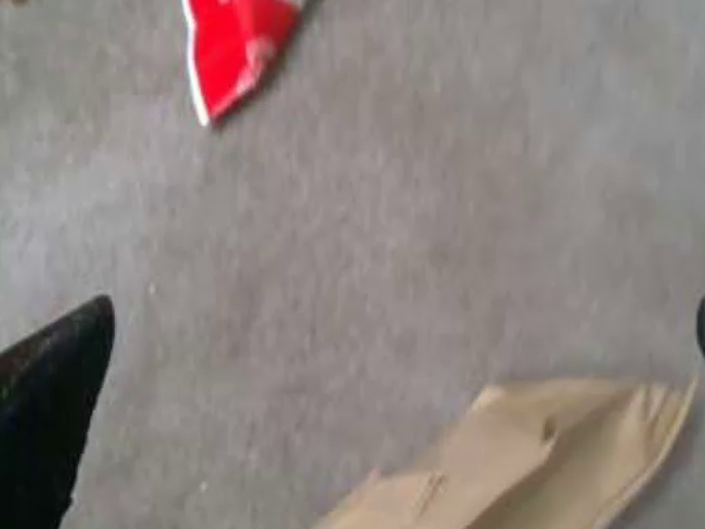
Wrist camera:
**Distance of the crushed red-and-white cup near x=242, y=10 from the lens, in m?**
approximately 0.485 meters

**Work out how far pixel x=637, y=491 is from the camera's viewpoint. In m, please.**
approximately 0.282 meters

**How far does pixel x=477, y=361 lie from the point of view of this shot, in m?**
approximately 0.349 meters

